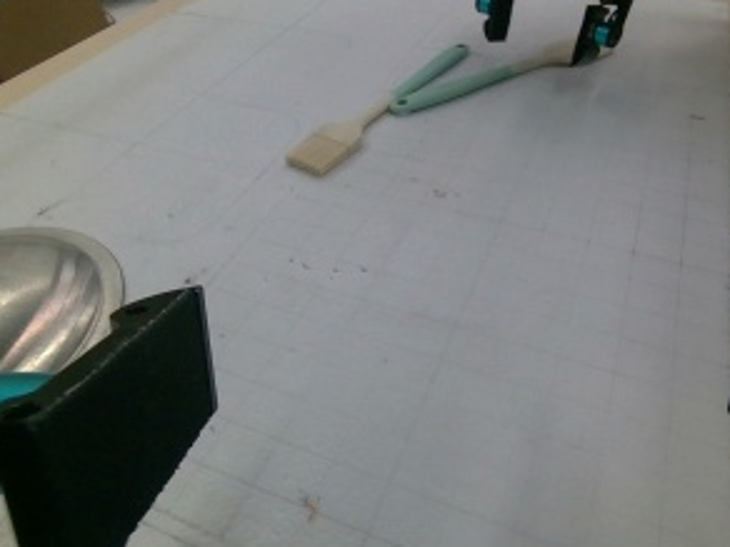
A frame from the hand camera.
The point at x=346, y=338 is at a depth of 0.250 m.
From the viewpoint of this photo, the point at x=146, y=123 is 0.401 m away.
The point at x=236, y=500 lies at a distance from the point at x=146, y=123 of about 0.295 m.
From the viewpoint of this photo, the point at x=236, y=500 is 0.203 m away.
